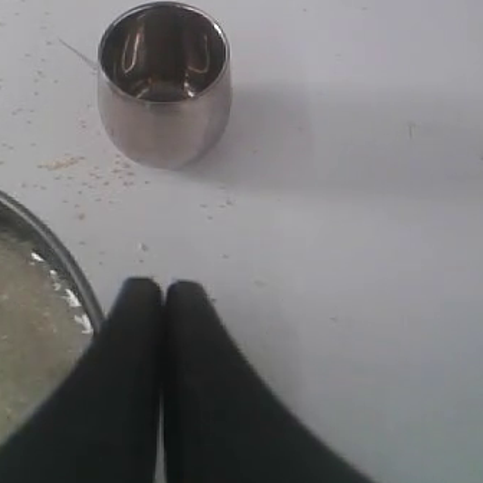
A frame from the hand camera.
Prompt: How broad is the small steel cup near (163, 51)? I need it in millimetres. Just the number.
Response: 67

